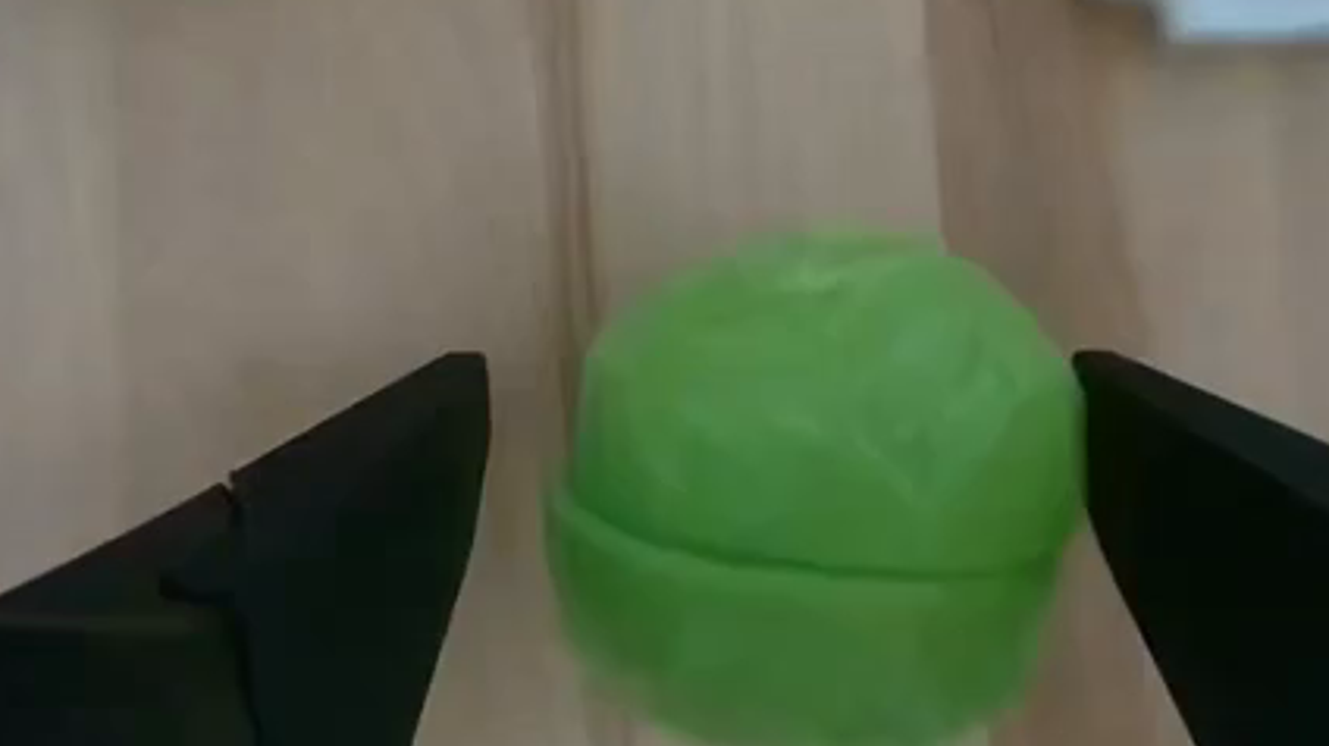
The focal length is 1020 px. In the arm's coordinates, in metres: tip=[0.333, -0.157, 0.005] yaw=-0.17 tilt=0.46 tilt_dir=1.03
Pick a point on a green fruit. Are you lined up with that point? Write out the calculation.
Green fruit: at (813, 484)
Going straight down, the gripper lands at: (788, 406)
Gap right in the picture ~ -0.004 m
Gap up in the picture ~ -0.005 m
Picture right, in the arm's axes = (cos(yaw), sin(yaw)) = (cos(-0.17), sin(-0.17)) = (0.986, -0.169)
Picture up, in the arm's axes = (-sin(yaw), cos(yaw)) = (0.169, 0.986)
Move = gap right * picture right + gap up * picture up = -0.004 * (0.986, -0.169) + (-0.005) * (0.169, 0.986) = (-0.005, -0.004) m
Goal = tip + move = (0.333, -0.157) + (-0.005, -0.004) = (0.328, -0.161) m
Distance to move = sqrt((-0.005)**2 + (-0.004)**2) = 0.006 m
Lined up (within 0.02 m)? 0.006 < 0.02, so yes
